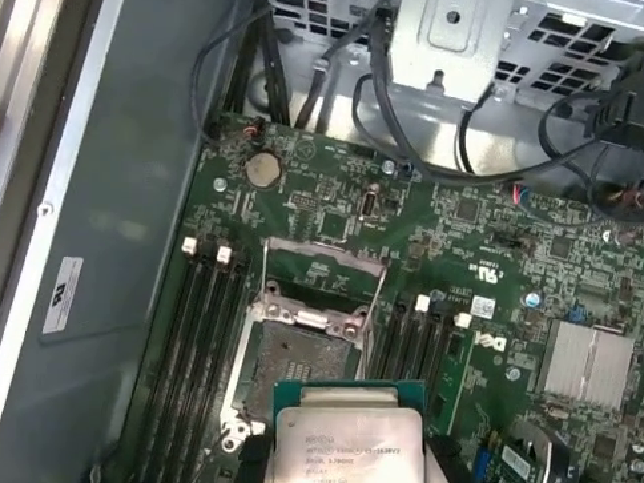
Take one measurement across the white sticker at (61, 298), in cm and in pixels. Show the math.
Actual span: about 3.0 cm
Edge pixels: (53, 331), (73, 257)
Span in pixels = sqrt((73 - 53)^2 + (331 - 257)^2) = 77 px
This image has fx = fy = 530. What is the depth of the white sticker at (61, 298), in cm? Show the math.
Depth = focal length * actual span / span in pixels = 530 * 3.0 / 77 = 20.6 cm
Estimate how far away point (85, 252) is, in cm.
21.4
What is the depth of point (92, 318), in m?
0.236
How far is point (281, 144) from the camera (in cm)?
31.7
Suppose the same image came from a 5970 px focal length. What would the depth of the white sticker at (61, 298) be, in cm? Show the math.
Depth = focal length * actual span / span in pixels = 5970 * 3.0 / 77 = 232.6 cm
